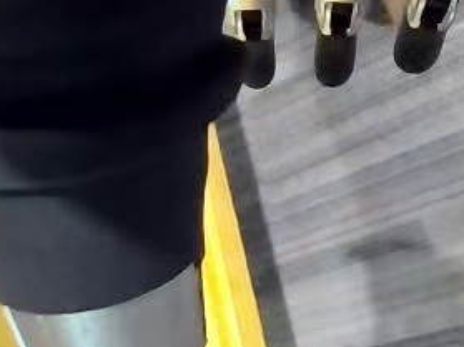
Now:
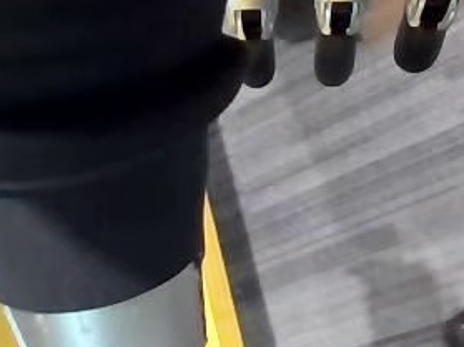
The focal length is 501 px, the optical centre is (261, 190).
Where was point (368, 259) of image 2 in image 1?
[395, 255]
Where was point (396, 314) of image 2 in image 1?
[422, 313]
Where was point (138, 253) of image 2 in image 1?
on the gripper
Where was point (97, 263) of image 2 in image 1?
on the gripper
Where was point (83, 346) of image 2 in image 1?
on the gripper
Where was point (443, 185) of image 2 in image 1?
out of view
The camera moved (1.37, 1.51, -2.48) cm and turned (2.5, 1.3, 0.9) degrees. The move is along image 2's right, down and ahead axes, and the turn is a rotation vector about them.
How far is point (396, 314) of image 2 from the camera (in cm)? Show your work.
Match in image 1: (422, 313)
Lens distortion: small
Without the rotation = (422, 313) rotated by (-2.5, -1.3, -0.9) degrees = (413, 333)
Parallax in y = 333 - 314 = 19 px
Pixels from centre = 333 - 190 = 143 px
Depth = (focal length * move down - pixels from centre * move ahead) / parallax = (501 * 1.51 - 143 * (-2.48)) / 19 = (756.51 - (-354.64)) / 19 = 1111.15 / 19 = 58.5 cm
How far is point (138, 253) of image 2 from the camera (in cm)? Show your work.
Match in image 1: it moves with the camera, so can't triangulate
Depth: about 6.5 cm
